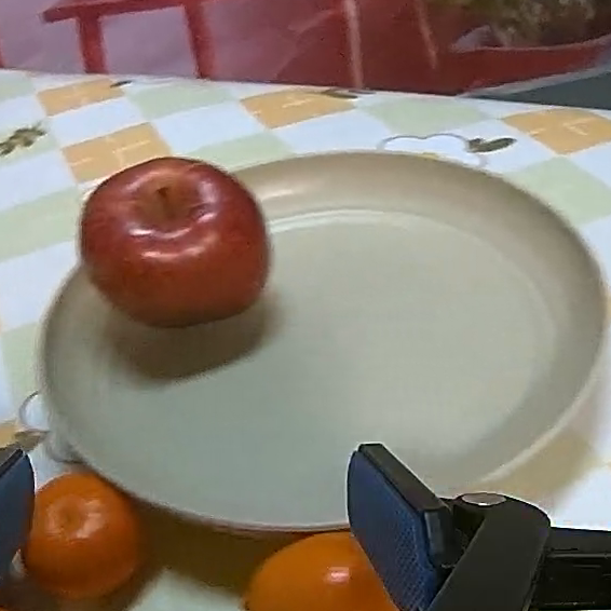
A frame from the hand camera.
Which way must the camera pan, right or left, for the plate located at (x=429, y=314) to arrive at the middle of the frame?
right
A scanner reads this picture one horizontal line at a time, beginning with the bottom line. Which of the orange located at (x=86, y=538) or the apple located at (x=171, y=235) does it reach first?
the orange
